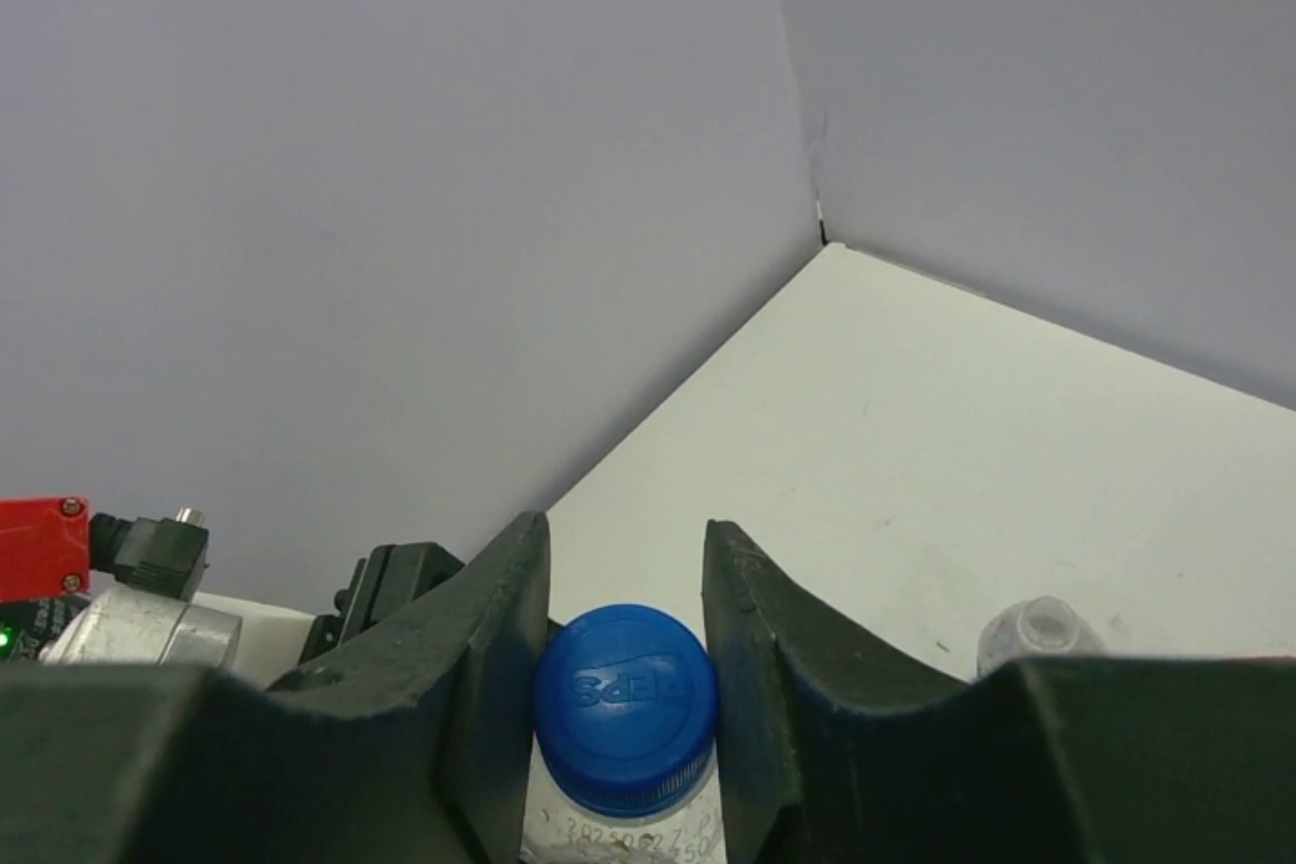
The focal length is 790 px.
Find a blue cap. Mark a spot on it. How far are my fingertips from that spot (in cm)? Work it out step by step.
Where the fingertips would meet: at (624, 528), depth ≈ 14.9 cm
Blue cap: at (627, 677), depth ≈ 12.5 cm
Ahead = object depth - fingertip depth = 12.5 - 14.9 = -2.4 cm
Right of the fingertips ≈ 0.1 cm
Down from the fingertips ≈ 2.1 cm
Distance = sqrt(ahead^2 + right^2 + down^2) = sqrt((-2.4)^2 + 0.1^2 + 2.1^2) = 3.2 cm
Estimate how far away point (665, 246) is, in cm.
79.0
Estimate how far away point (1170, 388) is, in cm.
70.0
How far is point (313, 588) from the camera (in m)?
0.690
